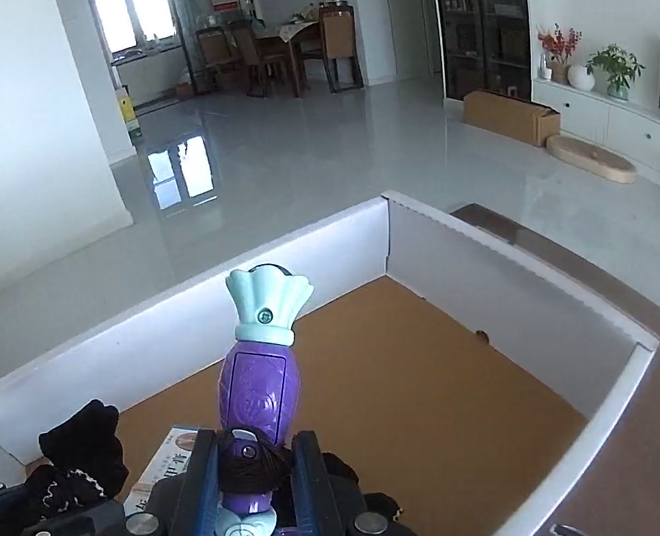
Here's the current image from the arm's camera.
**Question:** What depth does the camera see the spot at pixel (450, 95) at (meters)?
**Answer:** Looking through the camera, the spot at pixel (450, 95) is about 3.232 meters away.

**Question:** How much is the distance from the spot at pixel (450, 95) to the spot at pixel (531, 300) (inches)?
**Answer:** The segment joining the spot at pixel (450, 95) and the spot at pixel (531, 300) has a length of 133.0 inches.

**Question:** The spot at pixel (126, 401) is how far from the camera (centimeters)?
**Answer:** The z-distance from the camera to the spot at pixel (126, 401) is 31.5 centimeters.

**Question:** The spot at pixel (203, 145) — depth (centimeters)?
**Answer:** The camera is separated from the spot at pixel (203, 145) by 293.3 centimeters.

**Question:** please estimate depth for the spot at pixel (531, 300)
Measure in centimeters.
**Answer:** In camera coordinates, the spot at pixel (531, 300) has a depth of 32.4 centimeters.

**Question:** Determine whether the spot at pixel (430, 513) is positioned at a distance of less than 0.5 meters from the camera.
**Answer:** yes

